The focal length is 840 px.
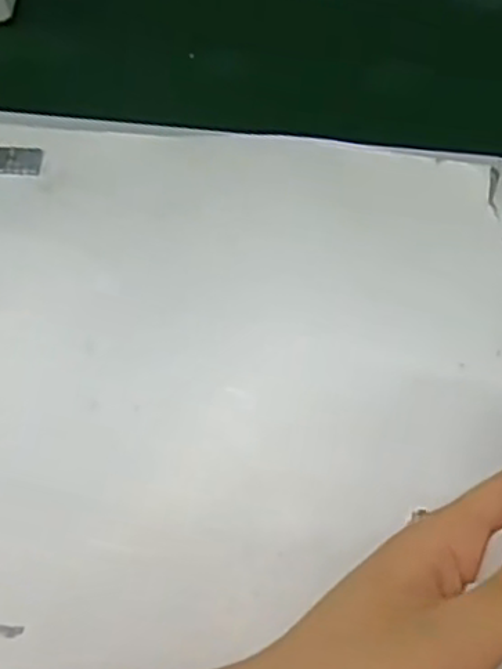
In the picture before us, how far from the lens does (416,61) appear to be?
1.271 ft

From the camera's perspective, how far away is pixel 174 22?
15.40 inches

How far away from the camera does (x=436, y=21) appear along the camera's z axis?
393 mm

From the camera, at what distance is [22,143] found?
36.3 centimetres

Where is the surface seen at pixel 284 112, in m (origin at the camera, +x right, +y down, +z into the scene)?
(0.015, -0.100, 0.384)

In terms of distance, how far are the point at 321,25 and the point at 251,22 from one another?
0.03 metres

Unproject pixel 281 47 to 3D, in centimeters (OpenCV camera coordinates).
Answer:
(1.4, -13.1, 38.8)

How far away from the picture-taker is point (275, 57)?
0.39 metres

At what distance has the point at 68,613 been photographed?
0.30 m

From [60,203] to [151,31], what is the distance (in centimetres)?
9.8

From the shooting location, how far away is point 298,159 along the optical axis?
0.35m

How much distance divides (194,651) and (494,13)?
309 millimetres

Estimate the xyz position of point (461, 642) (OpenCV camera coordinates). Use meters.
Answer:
(0.055, 0.081, 0.217)

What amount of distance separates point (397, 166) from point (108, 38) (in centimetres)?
15.1

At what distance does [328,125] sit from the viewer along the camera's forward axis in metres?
0.38

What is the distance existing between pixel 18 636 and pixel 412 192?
227 mm

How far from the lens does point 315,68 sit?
0.39m
